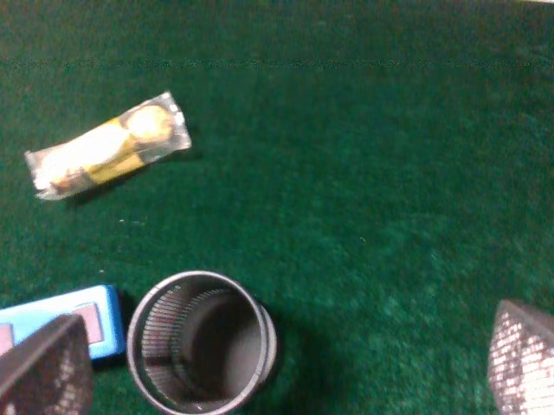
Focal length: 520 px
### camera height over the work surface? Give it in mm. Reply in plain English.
The camera is at 421 millimetres.

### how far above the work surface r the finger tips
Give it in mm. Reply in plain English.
I'd estimate 298 millimetres.

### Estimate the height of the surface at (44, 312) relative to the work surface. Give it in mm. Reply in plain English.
It's 30 millimetres up.

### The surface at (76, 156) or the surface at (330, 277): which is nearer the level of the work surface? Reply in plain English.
The surface at (330, 277) is lower.

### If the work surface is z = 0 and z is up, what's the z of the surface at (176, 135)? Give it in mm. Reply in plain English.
It's 21 millimetres up.

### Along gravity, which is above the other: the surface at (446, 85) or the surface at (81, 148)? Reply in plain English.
The surface at (81, 148) is higher.

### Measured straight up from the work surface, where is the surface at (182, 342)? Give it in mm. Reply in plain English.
It's 20 millimetres up.

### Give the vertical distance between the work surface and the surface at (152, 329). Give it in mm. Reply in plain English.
It's 71 millimetres up.

